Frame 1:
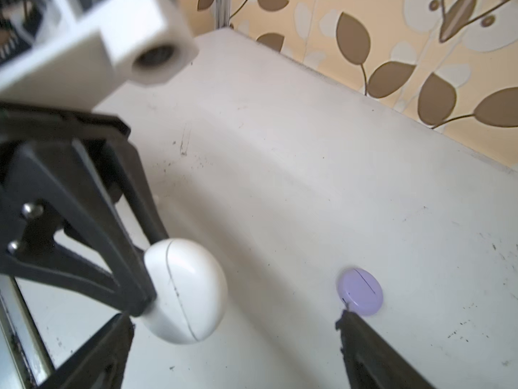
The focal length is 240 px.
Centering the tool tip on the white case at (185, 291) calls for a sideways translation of 0.021 meters to the left.
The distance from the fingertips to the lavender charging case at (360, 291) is 0.243 meters.
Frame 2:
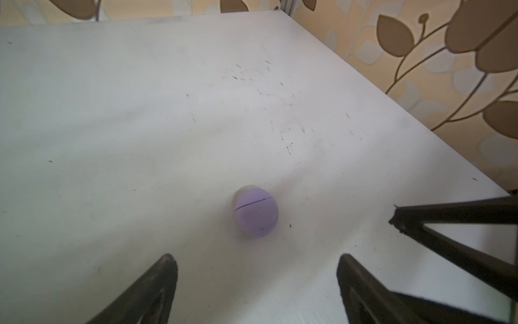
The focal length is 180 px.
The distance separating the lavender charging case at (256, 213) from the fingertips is 0.097 meters.
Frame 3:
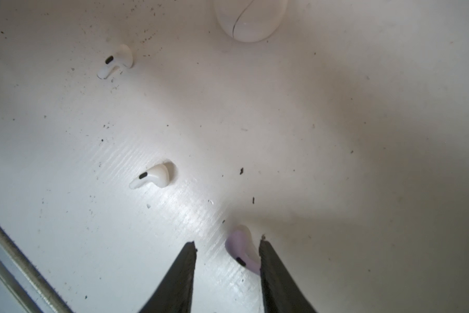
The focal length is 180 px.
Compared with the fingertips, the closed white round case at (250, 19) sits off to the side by 0.017 meters to the right.
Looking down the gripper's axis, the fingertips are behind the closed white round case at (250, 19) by 0.077 meters.
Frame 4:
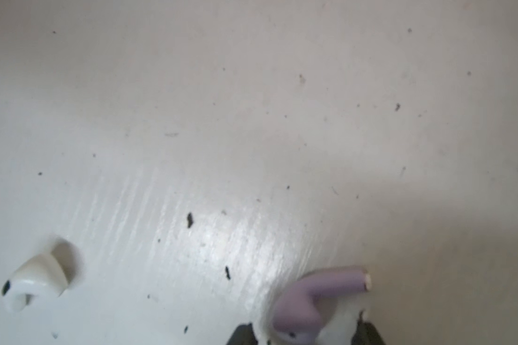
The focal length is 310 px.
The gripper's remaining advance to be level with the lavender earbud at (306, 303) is 0.008 meters.
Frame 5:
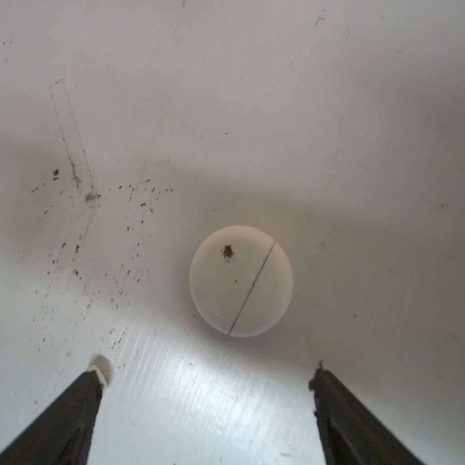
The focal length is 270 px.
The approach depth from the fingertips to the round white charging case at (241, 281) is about 0.040 meters.
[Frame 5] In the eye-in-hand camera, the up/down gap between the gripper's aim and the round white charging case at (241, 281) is 0.013 meters up.
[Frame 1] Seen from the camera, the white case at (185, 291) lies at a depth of 0.111 meters.
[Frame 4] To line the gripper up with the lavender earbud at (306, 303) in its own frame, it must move 0.006 meters up.
